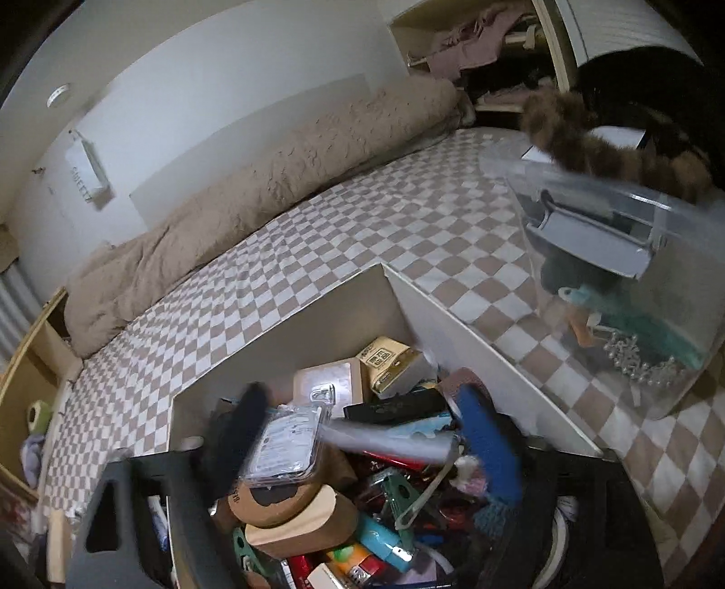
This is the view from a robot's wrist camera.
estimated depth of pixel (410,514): 0.127 metres.
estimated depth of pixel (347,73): 0.888 metres.
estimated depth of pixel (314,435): 0.173 metres.
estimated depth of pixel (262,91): 0.816 metres.
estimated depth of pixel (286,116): 0.918 metres.
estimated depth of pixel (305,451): 0.162 metres.
